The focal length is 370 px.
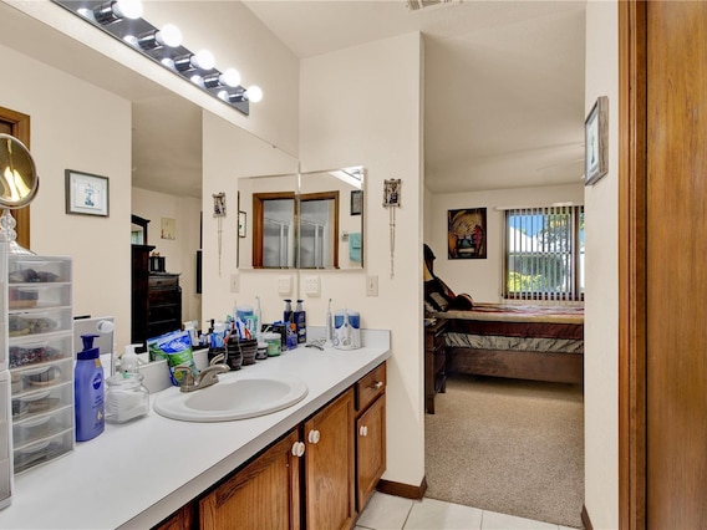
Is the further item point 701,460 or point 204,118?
point 204,118

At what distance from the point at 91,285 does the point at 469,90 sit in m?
2.65

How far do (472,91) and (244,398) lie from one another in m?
2.59

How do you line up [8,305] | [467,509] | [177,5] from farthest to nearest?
[467,509]
[177,5]
[8,305]

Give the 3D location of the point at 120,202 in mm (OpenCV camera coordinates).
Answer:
(-802, -217, 1319)

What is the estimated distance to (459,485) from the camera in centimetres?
215

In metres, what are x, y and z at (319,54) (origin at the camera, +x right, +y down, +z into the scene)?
(-0.20, -1.29, 2.29)

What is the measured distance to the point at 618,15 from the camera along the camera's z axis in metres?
1.29

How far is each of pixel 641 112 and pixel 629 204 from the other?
292mm

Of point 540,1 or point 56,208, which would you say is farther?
point 540,1

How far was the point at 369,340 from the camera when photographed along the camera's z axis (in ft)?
6.96

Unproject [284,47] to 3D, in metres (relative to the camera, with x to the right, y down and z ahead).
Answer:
(-0.40, -1.28, 2.21)

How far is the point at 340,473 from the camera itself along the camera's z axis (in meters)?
1.54

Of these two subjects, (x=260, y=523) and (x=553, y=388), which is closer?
(x=260, y=523)

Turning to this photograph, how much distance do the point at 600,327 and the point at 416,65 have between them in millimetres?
1616

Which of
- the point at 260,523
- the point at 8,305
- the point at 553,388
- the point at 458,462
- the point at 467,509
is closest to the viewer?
the point at 8,305

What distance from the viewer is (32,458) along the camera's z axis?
2.77 ft

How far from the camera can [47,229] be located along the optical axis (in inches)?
43.1

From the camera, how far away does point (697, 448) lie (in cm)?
86

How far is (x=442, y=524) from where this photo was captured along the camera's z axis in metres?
1.83

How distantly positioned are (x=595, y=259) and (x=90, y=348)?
1.90m

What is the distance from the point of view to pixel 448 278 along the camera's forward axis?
21.3ft

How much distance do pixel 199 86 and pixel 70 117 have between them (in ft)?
2.12
